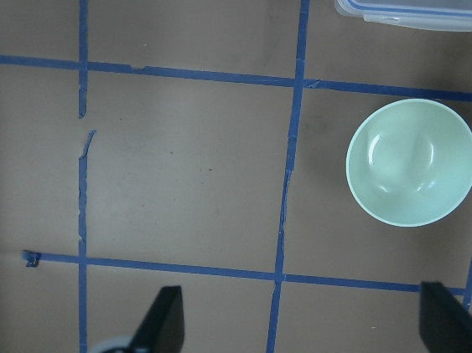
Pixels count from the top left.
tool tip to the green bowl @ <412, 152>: 33 cm
